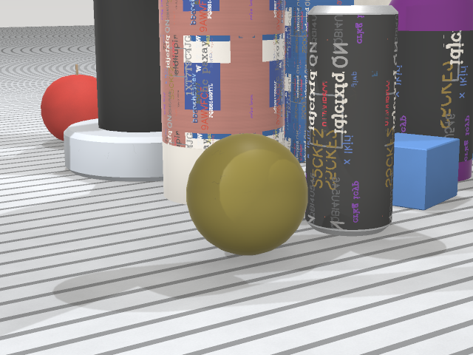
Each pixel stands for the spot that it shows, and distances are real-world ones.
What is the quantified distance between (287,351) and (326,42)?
20.6 centimetres

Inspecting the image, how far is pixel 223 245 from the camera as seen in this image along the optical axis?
44.3 centimetres

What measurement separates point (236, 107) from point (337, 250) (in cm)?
13.6

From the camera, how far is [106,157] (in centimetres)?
65.0

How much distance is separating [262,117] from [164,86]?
72mm

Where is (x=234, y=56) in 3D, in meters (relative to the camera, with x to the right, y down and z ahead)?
(-0.001, -0.079, 0.549)

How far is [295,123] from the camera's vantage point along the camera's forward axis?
71.9 cm

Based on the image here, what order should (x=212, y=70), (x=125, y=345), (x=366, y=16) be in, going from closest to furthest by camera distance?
(x=125, y=345) → (x=366, y=16) → (x=212, y=70)

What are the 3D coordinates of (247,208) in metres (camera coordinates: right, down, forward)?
(0.006, 0.016, 0.426)

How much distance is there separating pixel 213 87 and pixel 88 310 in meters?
0.22

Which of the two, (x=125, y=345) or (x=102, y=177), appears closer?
(x=125, y=345)

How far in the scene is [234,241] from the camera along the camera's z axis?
43.6cm

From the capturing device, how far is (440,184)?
22.49 inches

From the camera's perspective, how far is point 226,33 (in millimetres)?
546

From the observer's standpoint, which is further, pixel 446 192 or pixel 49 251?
pixel 446 192

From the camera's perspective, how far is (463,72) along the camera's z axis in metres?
0.63

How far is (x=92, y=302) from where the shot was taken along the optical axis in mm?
390
